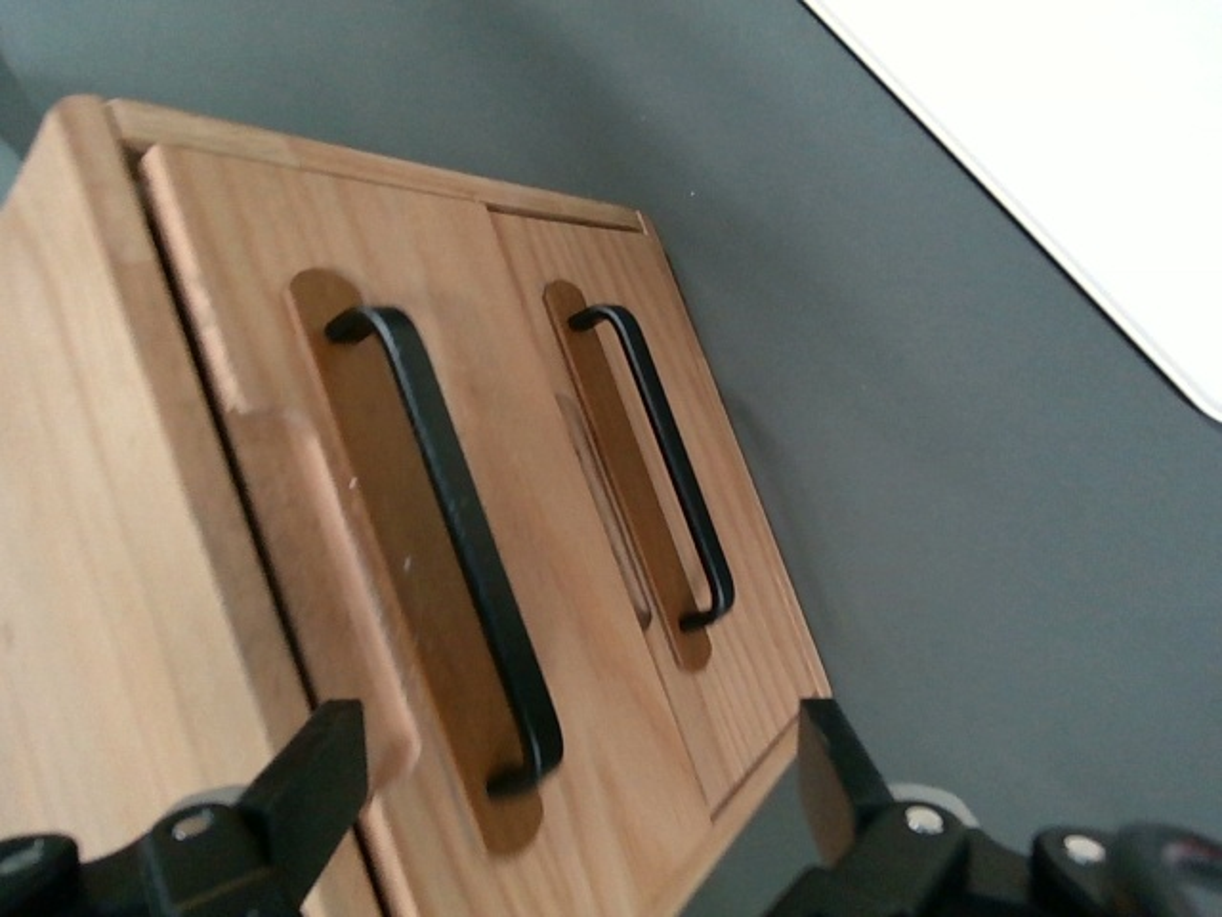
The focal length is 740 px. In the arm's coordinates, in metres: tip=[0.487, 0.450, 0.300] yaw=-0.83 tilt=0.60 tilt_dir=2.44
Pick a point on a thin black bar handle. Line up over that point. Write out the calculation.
Thin black bar handle: pixel (451, 482)
Going straight down, the gripper lands at: (922, 453)
Gap right in the picture: about -0.083 m
Gap up in the picture: about 0.030 m (as if seen from straight overhead; perspective puts the point's pixel below the landing spot)
Picture right, in the arm's axes = (cos(yaw), sin(yaw)) = (cos(-0.83), sin(-0.83)) = (0.675, -0.738)
Picture up, in the arm's axes = (-sin(yaw), cos(yaw)) = (0.738, 0.675)
Move = gap right * picture right + gap up * picture up = -0.083 * (0.675, -0.738) + 0.030 * (0.738, 0.675) = (-0.034, 0.082) m
New position = tip + move = (0.487, 0.450) + (-0.034, 0.082) = (0.453, 0.532) m
Distance to move = sqrt((-0.034)^2 + 0.082^2) = 0.089 m
Lined up already (within 0.02 m)? 0.089 >= 0.02, so no
